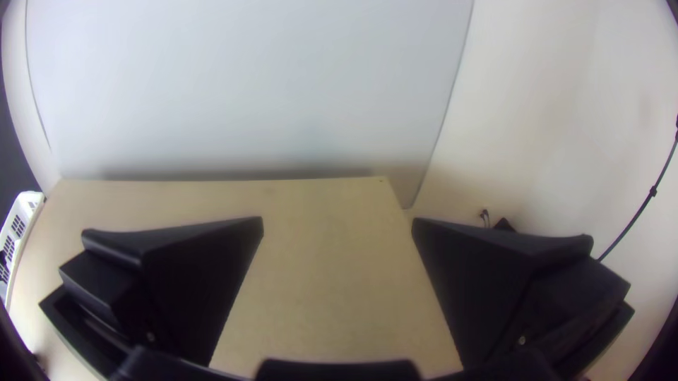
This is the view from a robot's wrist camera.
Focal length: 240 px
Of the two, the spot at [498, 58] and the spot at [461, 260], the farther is the spot at [498, 58].
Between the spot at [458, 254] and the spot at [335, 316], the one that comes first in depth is the spot at [458, 254].
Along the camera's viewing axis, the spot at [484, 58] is 662 mm out.
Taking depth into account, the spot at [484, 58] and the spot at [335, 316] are 848 mm apart.
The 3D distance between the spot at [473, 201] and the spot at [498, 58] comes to 769 mm.
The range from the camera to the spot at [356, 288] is 392 mm.
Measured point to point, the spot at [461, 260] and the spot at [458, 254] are 3 mm apart.
